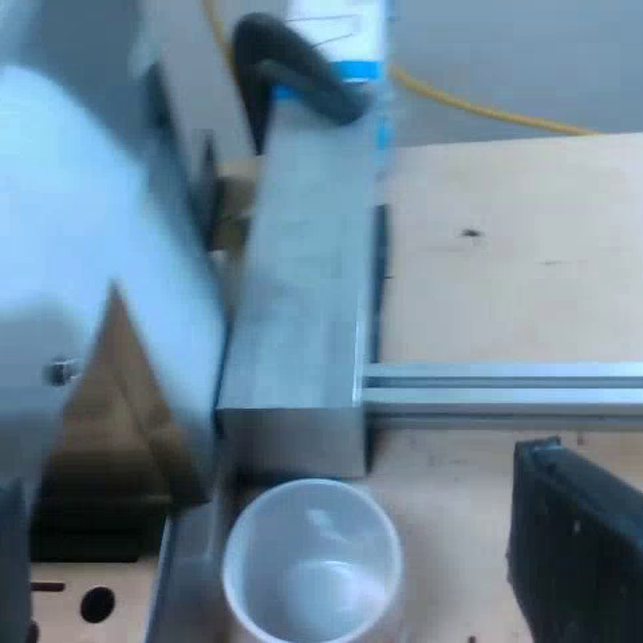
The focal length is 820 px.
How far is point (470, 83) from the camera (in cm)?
108.5
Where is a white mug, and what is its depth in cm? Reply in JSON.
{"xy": [314, 560], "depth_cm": 42.6}
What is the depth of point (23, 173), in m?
0.260
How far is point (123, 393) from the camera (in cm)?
38.1
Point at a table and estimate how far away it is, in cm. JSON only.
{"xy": [516, 256], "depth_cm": 58.3}
